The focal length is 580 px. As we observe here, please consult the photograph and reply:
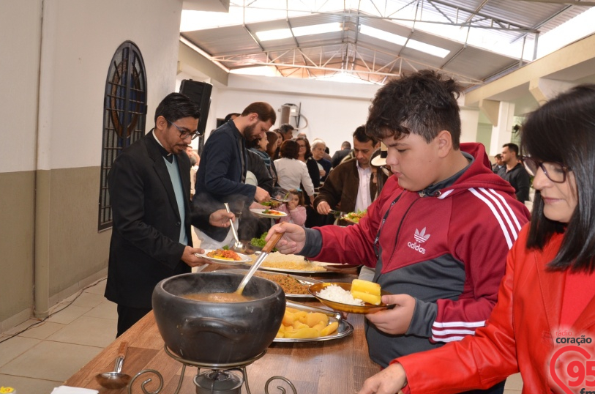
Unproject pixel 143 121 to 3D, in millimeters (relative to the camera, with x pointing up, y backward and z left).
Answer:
(916, -7185, 1888)

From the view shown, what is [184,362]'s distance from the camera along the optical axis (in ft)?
3.93

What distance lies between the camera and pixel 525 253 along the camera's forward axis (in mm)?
1282

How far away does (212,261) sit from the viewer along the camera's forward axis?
266 centimetres

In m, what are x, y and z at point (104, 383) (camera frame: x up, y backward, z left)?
(-0.42, -1.32, 0.44)

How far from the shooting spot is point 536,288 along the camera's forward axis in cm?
121

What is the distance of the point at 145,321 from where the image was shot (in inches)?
71.3

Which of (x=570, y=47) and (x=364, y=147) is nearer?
(x=364, y=147)

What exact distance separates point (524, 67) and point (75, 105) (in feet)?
31.8

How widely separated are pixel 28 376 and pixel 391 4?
10.7 metres

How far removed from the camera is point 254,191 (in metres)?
4.01

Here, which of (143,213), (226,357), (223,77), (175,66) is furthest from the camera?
(223,77)

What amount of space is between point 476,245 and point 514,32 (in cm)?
1118

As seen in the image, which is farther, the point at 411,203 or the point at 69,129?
the point at 69,129

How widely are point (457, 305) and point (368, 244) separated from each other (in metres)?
0.72

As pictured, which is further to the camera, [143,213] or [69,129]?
[69,129]

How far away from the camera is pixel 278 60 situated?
17.6 m

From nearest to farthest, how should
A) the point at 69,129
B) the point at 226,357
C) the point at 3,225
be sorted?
the point at 226,357
the point at 3,225
the point at 69,129

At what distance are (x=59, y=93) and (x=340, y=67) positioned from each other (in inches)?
570

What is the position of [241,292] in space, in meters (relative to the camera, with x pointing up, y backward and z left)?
(-0.23, -1.39, 0.13)

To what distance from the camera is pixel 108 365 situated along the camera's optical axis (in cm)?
144

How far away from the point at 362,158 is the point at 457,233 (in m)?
3.06

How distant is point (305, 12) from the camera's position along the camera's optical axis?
12.0 meters
